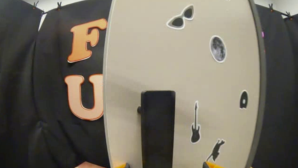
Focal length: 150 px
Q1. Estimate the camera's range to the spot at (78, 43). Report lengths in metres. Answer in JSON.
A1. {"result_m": 0.915}

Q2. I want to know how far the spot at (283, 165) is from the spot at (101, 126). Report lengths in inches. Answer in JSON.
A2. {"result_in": 55.5}

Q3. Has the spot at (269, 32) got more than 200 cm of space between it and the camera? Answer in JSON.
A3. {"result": false}

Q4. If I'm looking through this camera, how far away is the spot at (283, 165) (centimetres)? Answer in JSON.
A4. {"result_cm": 68.2}

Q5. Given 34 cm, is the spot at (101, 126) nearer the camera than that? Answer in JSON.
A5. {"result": false}

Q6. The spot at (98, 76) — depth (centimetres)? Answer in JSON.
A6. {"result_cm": 86.9}

